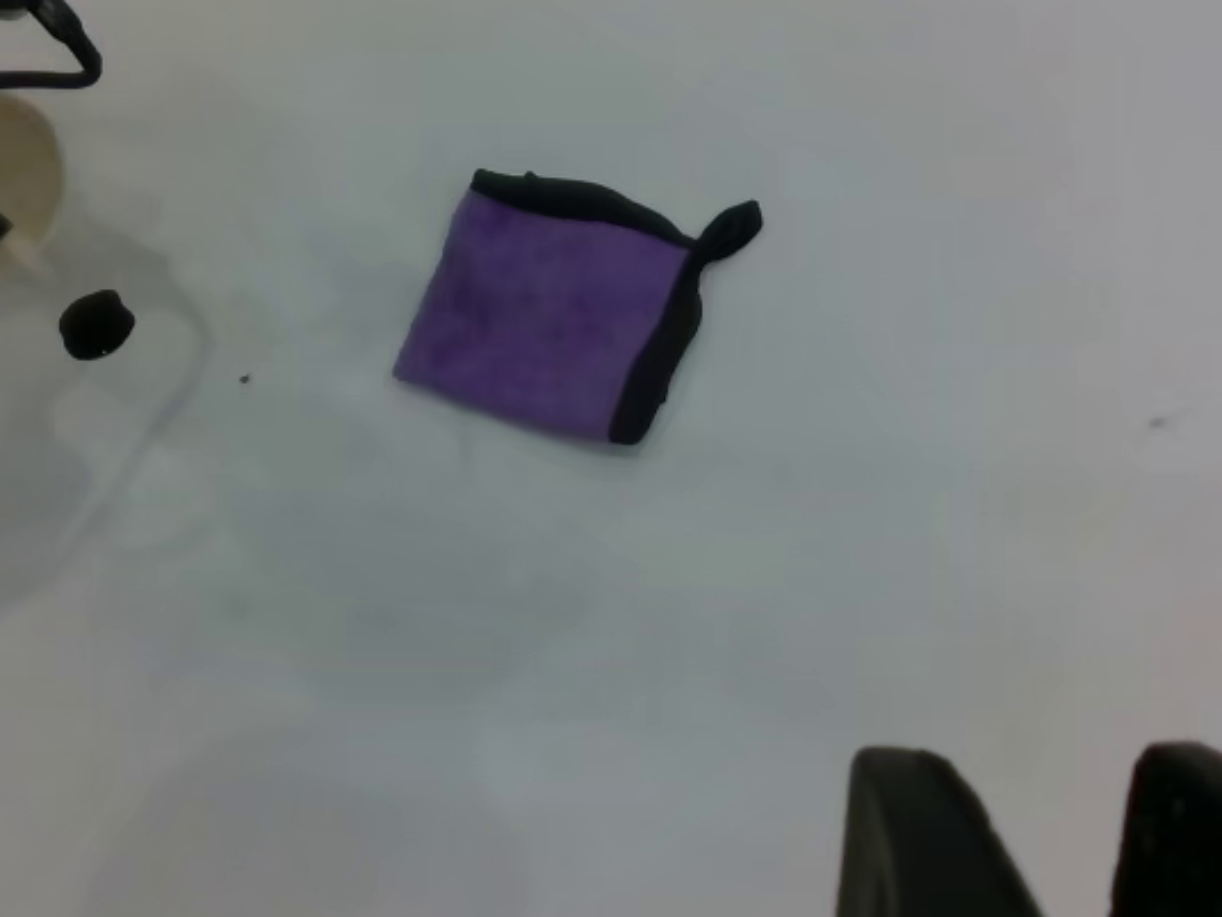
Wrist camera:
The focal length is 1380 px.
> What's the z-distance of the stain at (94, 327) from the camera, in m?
0.609m
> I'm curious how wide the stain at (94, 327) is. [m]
0.029m
